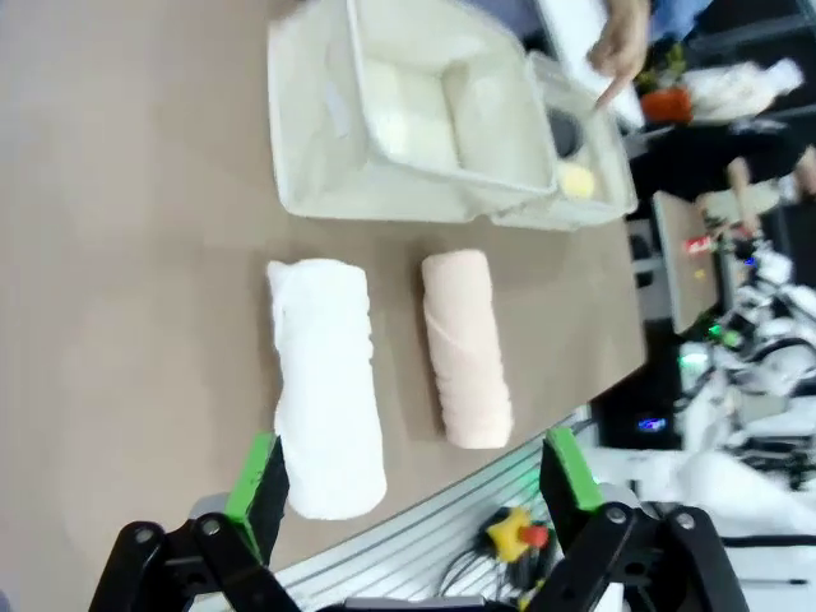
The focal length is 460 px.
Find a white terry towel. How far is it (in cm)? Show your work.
Position in the image: (327, 421)
Endpoints: (312, 260), (336, 519)
Span in the image = √((336 − 312)² + (519 − 260)²) = 260 px
True span ≈ 20.2 cm
Distance = focal length × true span / span in the image = 460 × 20.2 / 260 = 35.7 cm
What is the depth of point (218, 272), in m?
0.357
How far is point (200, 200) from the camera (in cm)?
35.0
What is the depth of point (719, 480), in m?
0.649
